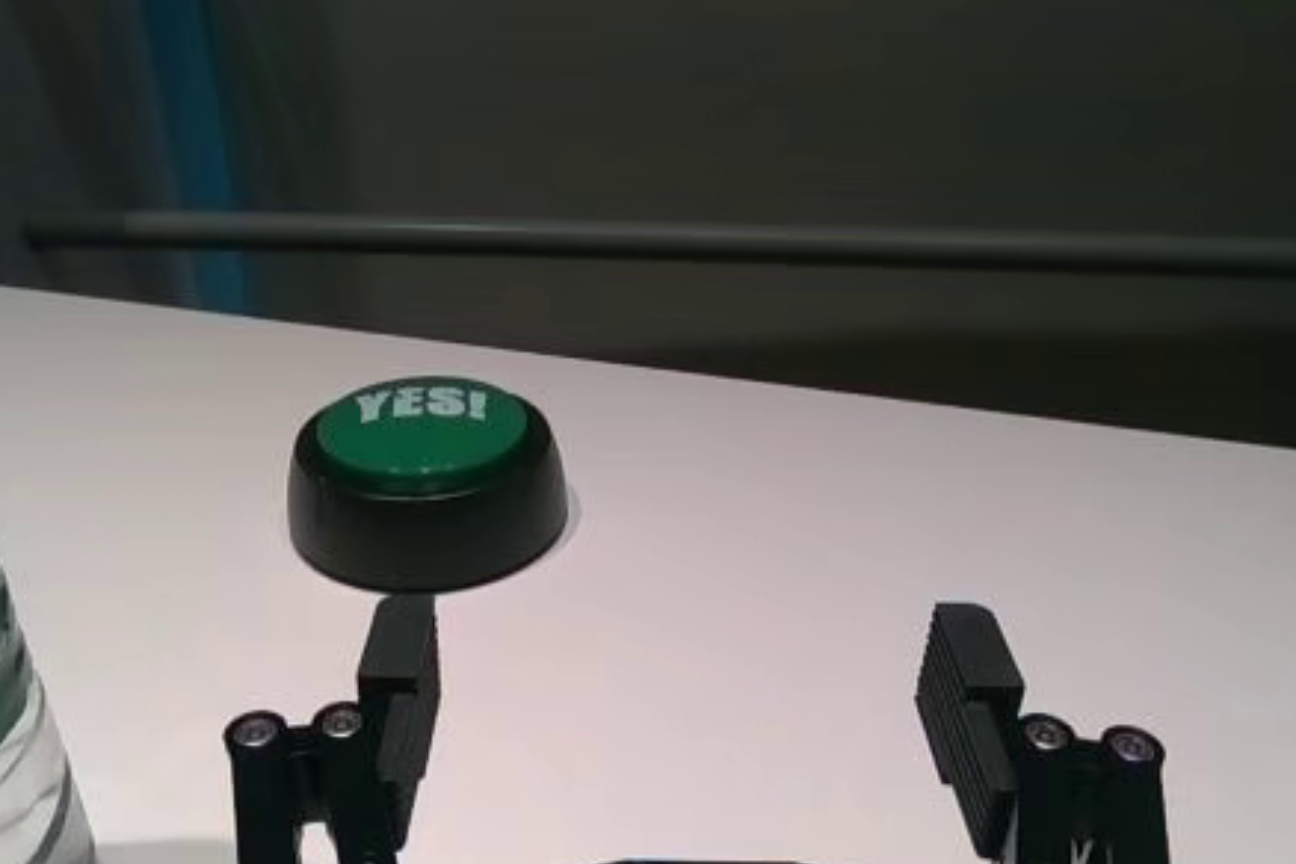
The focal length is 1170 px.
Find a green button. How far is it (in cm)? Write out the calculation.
Location: (415, 433)
Edges: (318, 433), (525, 433)
Size in pixels = 525 - 318 = 207 px
Real size ≈ 6.3 cm
Depth = focal length × real size / size in pixels = 1170 × 6.3 / 207 = 35.6 cm
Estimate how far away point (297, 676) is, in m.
0.317
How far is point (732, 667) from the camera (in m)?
0.320
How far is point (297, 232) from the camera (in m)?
0.782
